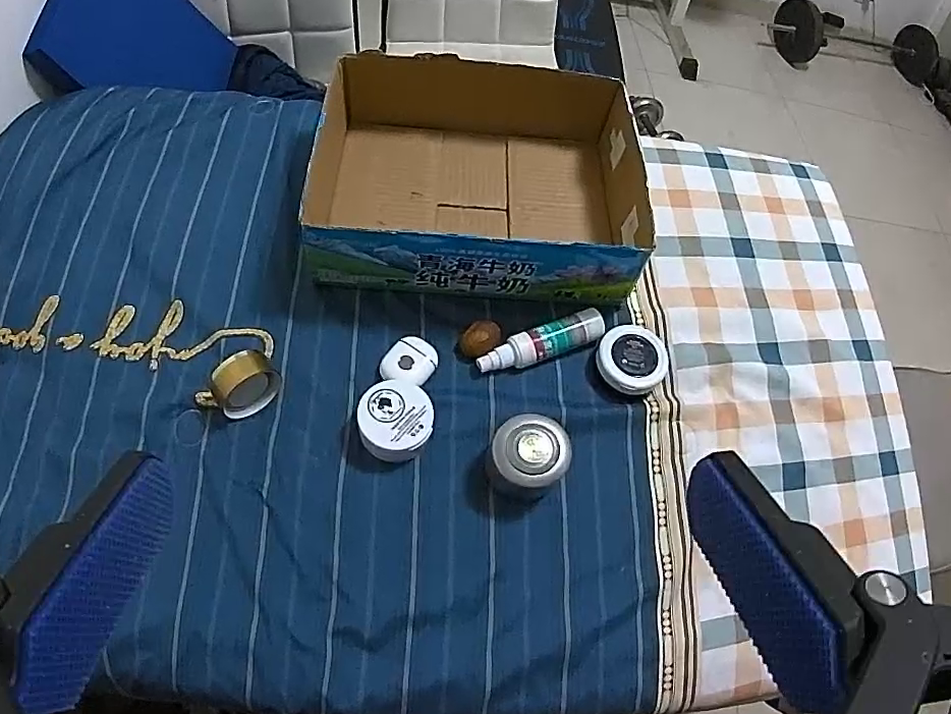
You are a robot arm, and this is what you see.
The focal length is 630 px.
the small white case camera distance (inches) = 23
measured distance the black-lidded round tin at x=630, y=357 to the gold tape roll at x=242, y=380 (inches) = 14
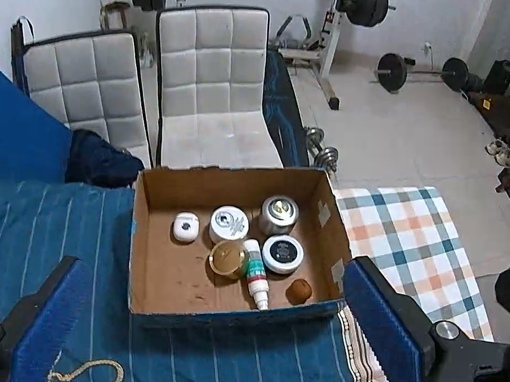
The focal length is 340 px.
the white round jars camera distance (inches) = 23
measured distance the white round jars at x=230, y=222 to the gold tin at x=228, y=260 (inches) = 3
